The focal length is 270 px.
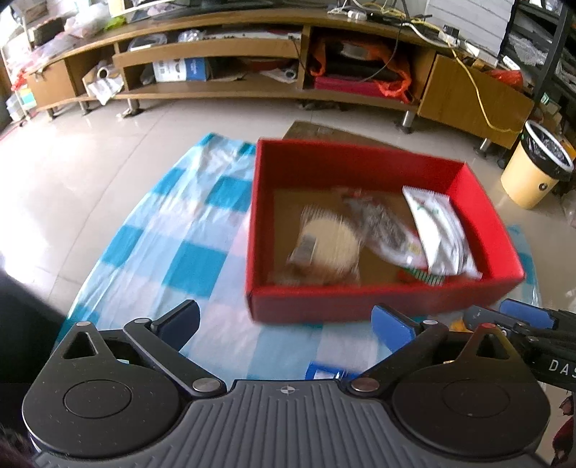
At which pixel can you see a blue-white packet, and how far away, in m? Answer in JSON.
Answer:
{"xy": [324, 373], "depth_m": 0.211}

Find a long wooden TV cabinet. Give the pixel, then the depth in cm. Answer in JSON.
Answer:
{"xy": [252, 47], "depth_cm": 64.9}

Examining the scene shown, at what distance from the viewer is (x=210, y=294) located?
0.829 ft

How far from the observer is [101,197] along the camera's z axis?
69.9 cm

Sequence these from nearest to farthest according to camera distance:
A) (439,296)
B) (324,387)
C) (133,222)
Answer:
(324,387) → (439,296) → (133,222)

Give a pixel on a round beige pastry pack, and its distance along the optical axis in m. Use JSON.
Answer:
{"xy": [329, 245], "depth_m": 0.238}

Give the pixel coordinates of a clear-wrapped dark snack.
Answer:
(382, 220)

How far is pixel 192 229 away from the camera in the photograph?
0.293 meters

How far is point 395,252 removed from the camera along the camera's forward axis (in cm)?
26.3

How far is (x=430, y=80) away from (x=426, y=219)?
2.206 feet

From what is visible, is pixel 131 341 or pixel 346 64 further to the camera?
pixel 346 64

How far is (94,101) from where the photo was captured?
1015 millimetres

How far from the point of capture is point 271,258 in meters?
0.275

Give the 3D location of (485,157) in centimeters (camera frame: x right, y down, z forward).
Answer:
(84.9, -37.0, 88.4)

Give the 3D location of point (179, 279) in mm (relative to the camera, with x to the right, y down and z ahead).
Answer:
(-110, 37, 259)

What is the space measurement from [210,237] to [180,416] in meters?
0.252

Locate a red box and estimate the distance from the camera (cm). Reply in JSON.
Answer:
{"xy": [360, 306], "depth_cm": 21.0}

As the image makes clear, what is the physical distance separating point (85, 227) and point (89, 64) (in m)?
0.904

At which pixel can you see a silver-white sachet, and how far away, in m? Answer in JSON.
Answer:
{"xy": [437, 230], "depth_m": 0.263}

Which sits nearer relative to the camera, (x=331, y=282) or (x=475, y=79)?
(x=331, y=282)

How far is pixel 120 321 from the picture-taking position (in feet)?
0.749

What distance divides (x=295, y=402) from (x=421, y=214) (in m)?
0.292

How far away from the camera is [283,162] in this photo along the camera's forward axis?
30.7cm
